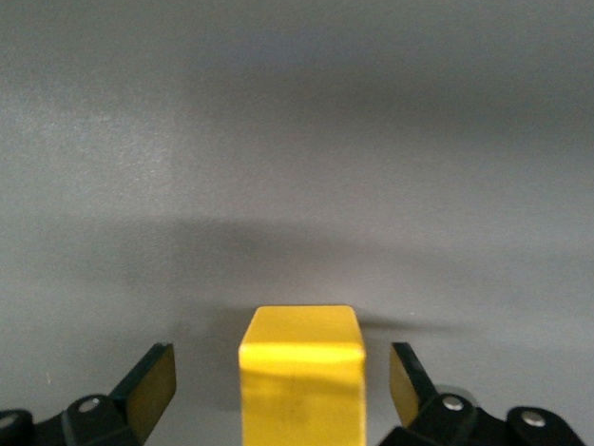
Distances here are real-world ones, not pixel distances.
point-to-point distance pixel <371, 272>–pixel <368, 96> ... 8.6 cm
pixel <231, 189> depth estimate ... 18.3 cm
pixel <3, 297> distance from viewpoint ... 19.2 cm
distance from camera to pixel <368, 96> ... 17.8 cm
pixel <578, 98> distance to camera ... 17.4 cm
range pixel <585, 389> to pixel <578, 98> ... 14.6 cm
